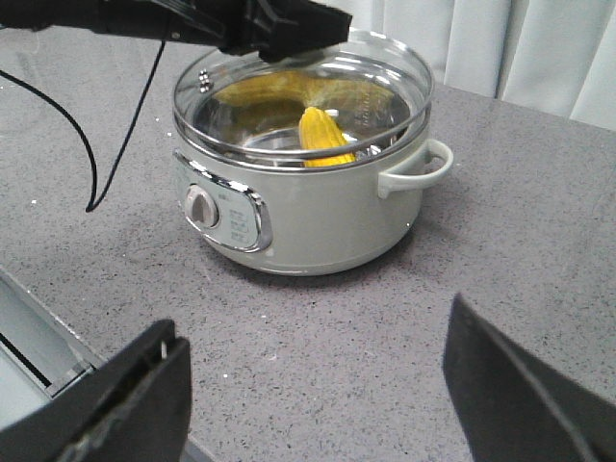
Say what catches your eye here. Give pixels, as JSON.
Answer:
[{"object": "thin black cable", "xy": [122, 146]}]

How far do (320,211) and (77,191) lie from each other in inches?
13.43

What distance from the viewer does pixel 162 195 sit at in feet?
1.833

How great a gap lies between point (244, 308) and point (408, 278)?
0.514ft

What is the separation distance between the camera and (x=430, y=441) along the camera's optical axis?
336 mm

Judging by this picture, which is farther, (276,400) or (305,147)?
(305,147)

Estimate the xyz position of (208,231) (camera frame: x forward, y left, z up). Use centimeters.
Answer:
(41.6, 8.5, -1.0)

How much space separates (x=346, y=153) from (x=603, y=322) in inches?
10.53

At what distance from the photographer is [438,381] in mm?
370

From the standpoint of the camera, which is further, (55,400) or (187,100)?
(187,100)

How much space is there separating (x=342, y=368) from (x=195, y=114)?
0.264 metres

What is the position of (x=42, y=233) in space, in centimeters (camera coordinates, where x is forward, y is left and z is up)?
(51.2, 28.1, -1.5)

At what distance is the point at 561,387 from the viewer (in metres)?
0.078

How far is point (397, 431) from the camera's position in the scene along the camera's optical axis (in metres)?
0.341

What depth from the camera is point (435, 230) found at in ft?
1.654

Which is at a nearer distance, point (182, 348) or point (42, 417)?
point (42, 417)

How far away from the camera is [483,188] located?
558 mm

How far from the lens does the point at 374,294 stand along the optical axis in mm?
438
